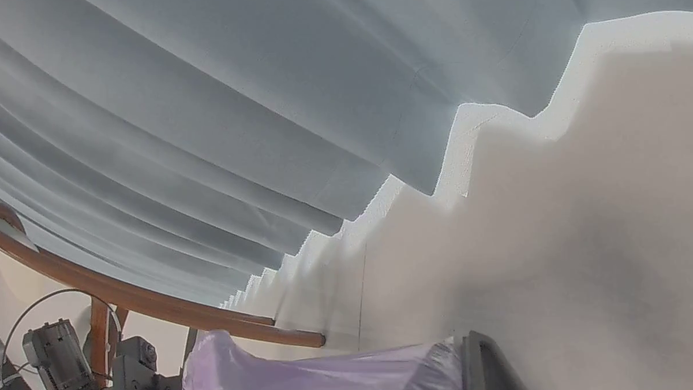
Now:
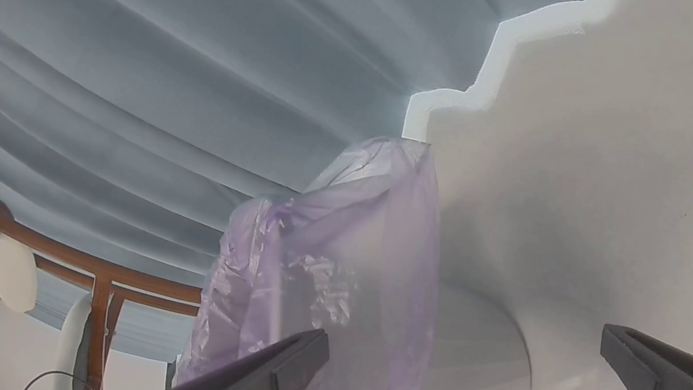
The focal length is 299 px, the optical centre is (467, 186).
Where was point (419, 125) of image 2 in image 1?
[465, 146]
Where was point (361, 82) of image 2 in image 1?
[394, 90]
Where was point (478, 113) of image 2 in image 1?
[546, 144]
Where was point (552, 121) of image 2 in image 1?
[656, 192]
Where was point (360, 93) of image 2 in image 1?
[393, 105]
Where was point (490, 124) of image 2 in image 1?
[565, 173]
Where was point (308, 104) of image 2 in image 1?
[321, 123]
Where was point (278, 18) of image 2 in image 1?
[284, 4]
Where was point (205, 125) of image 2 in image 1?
[203, 132]
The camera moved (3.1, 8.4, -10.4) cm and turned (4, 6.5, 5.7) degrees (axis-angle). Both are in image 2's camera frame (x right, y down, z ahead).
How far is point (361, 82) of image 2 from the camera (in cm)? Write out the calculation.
Same point in image 1: (394, 90)
Lens distortion: too large to triangulate
Depth by eye ≈ 44.2 cm
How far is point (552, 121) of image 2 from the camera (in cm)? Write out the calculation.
Same point in image 1: (656, 192)
Lens distortion: too large to triangulate
Depth by eye ≈ 34.5 cm
